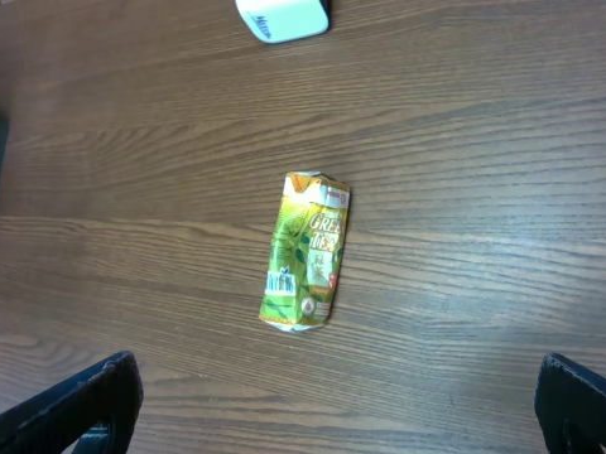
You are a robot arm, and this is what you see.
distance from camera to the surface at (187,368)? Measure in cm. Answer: Roughly 44.9 cm.
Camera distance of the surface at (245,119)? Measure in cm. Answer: Roughly 47.1 cm.
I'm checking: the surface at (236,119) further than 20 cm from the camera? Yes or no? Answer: Yes.
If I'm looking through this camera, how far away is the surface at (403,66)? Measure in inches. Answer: Roughly 15.5 in.
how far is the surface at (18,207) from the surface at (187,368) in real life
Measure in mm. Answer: Roughly 393 mm.
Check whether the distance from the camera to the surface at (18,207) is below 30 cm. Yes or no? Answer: No.
